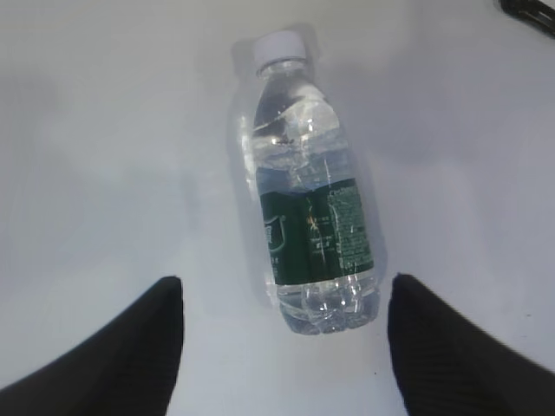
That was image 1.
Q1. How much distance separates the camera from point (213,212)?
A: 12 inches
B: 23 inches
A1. A

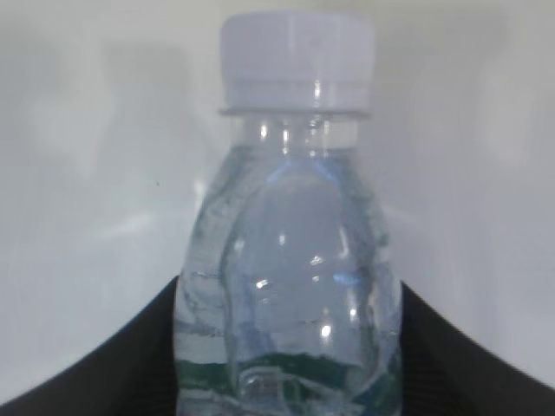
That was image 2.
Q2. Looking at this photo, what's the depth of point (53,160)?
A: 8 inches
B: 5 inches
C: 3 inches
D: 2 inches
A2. A

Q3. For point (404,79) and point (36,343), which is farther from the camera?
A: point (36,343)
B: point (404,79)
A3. B

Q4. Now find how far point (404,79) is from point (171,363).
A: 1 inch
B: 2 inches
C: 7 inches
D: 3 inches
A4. C

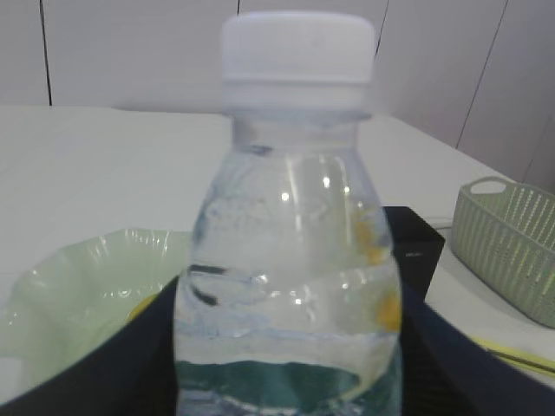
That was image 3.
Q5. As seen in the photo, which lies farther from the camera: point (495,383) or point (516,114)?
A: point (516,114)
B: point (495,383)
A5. A

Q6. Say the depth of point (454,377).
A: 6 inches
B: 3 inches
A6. B

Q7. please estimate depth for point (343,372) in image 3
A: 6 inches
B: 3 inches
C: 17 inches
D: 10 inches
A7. B

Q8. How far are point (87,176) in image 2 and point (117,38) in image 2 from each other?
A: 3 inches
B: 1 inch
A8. A

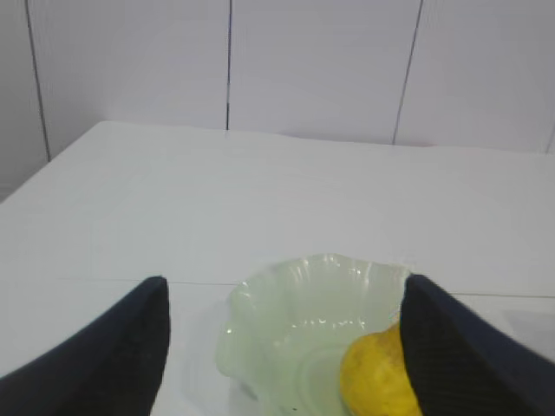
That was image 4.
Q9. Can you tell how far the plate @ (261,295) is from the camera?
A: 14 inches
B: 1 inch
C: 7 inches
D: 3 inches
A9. A

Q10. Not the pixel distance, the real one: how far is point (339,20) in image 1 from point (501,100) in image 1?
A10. 5 inches

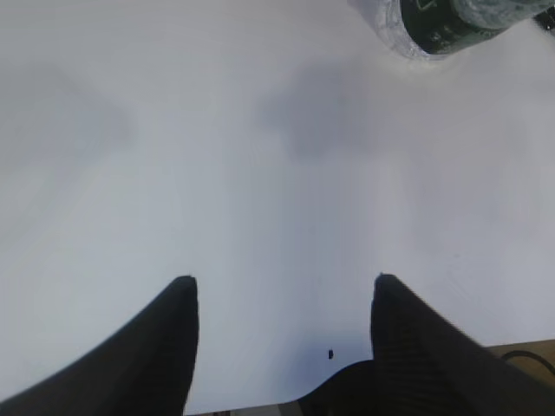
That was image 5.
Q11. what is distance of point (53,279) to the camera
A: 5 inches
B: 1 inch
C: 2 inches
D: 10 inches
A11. D

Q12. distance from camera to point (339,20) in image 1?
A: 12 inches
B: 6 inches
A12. A

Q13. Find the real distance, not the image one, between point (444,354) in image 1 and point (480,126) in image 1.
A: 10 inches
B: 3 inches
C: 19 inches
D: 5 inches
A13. A

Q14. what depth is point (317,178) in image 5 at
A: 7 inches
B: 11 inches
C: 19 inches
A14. B

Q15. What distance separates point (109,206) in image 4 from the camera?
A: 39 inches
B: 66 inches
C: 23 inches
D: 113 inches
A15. C

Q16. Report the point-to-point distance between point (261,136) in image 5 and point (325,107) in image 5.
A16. 2 inches

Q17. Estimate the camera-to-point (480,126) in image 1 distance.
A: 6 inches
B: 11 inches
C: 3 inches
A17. B

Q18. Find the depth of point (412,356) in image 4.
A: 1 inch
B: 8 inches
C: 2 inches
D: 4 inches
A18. D

